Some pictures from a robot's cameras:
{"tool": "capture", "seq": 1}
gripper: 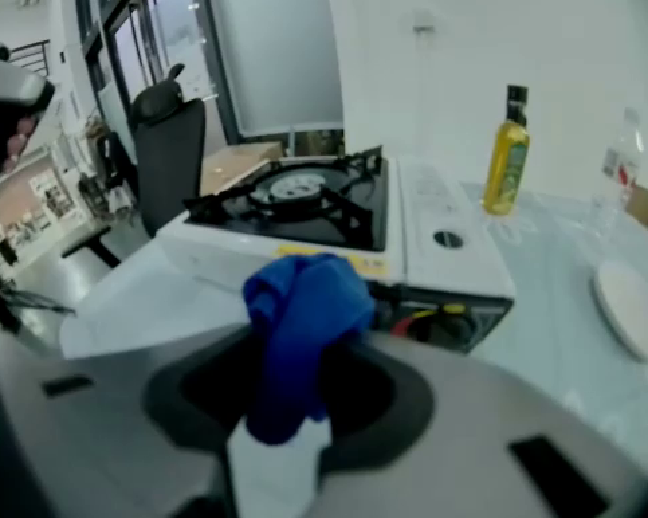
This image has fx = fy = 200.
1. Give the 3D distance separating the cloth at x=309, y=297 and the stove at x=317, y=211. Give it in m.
Roughly 0.106 m in a straight line.
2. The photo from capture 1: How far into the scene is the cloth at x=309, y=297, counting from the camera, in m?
It's roughly 0.100 m from the lens.
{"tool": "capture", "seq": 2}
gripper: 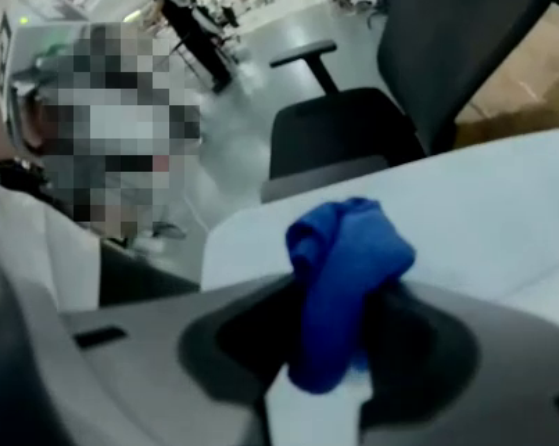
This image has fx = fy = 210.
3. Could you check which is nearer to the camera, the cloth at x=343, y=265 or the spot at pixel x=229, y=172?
The cloth at x=343, y=265 is closer.
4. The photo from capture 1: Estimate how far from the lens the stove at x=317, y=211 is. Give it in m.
About 0.185 m.
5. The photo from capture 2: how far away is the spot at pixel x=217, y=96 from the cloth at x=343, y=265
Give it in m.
Just about 2.796 m.
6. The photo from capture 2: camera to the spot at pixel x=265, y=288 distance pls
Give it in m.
Estimated at 0.097 m.
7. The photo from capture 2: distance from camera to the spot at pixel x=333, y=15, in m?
About 2.003 m from the camera.
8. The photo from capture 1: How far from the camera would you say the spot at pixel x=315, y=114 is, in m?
Somewhere near 1.131 m.
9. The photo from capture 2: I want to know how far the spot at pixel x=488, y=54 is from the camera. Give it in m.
The depth is 0.137 m.
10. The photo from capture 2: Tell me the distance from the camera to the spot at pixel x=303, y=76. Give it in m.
Approximately 1.693 m.
